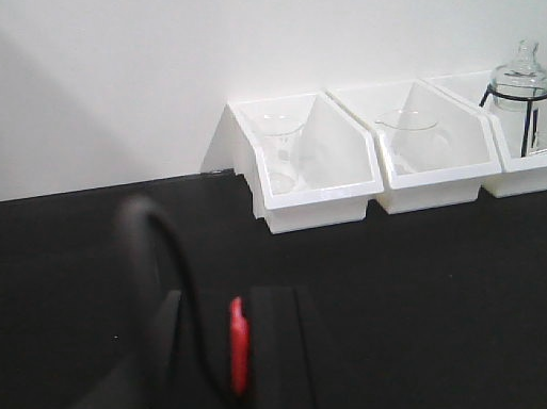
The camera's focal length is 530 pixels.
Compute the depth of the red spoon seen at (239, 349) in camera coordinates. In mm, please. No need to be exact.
96
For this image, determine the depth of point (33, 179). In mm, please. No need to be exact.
771
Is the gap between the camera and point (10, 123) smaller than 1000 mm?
yes
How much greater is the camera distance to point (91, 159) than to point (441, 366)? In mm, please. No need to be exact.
286
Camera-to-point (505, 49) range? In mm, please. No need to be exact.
891
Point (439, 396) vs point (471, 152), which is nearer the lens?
point (439, 396)
